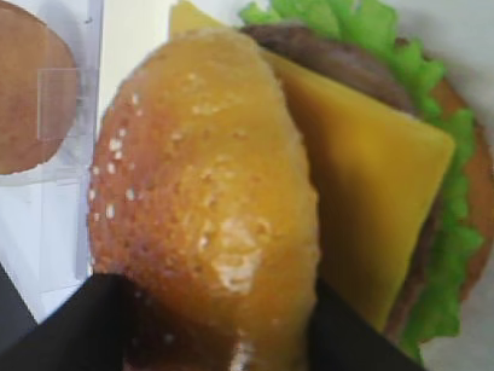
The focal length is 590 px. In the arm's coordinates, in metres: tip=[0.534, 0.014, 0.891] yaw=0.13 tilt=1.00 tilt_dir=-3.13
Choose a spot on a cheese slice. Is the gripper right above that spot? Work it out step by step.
Cheese slice: at (378, 161)
Where the gripper would land: (212, 306)
Error right in the picture ≈ 0.018 m
Error up in the picture ≈ 0.032 m
Picture right, in the arm's axes = (cos(yaw), sin(yaw)) = (cos(0.13), sin(0.13)) = (0.992, 0.130)
Picture up, in the arm's axes = (-sin(yaw), cos(yaw)) = (-0.130, 0.992)
Move = error right × picture right + error up × picture up = 0.018 × (0.992, 0.130) + 0.032 × (-0.130, 0.992) = (0.014, 0.034) m
Target = tip + move = (0.534, 0.014) + (0.014, 0.034) = (0.548, 0.048) m
Length of the move = √(0.014² + 0.034²) = 0.037 m
Lined up (within 0.02 m)? 0.037 ≥ 0.02, so no
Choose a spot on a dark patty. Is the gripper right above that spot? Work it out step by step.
Dark patty: at (344, 63)
Where the gripper would land: (212, 306)
Error right in the picture ≈ 0.001 m
Error up in the picture ≈ 0.048 m
Picture right, in the arm's axes = (cos(yaw), sin(yaw)) = (cos(0.13), sin(0.13)) = (0.992, 0.130)
Picture up, in the arm's axes = (-sin(yaw), cos(yaw)) = (-0.130, 0.992)
Move = error right × picture right + error up × picture up = 0.001 × (0.992, 0.130) + 0.048 × (-0.130, 0.992) = (-0.005, 0.048) m
Target = tip + move = (0.534, 0.014) + (-0.005, 0.048) = (0.529, 0.062) m
Length of the move = √((-0.005)² + 0.048²) = 0.048 m
Lined up (within 0.02 m)? 0.048 ≥ 0.02, so no
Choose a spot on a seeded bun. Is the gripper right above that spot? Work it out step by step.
Seeded bun: at (202, 214)
Where the gripper would land: (212, 306)
Error right in the picture ≈ 0.017 m
Error up in the picture ≈ 0.027 m
Picture right, in the arm's axes = (cos(yaw), sin(yaw)) = (cos(0.13), sin(0.13)) = (0.992, 0.130)
Picture up, in the arm's axes = (-sin(yaw), cos(yaw)) = (-0.130, 0.992)
Move = error right × picture right + error up × picture up = 0.017 × (0.992, 0.130) + 0.027 × (-0.130, 0.992) = (0.013, 0.029) m
Target = tip + move = (0.534, 0.014) + (0.013, 0.029) = (0.547, 0.043) m
Length of the move = √(0.013² + 0.029²) = 0.032 m
Lined up (within 0.02 m)? 0.032 ≥ 0.02, so no
